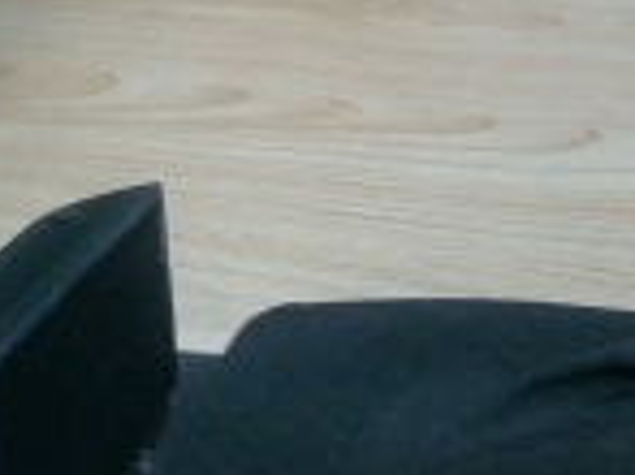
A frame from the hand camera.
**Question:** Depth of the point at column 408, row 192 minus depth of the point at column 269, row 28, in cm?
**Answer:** -7.2

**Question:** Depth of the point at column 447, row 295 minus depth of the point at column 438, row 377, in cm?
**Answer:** 6.4

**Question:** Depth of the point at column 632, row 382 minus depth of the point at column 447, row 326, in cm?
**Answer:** -3.0

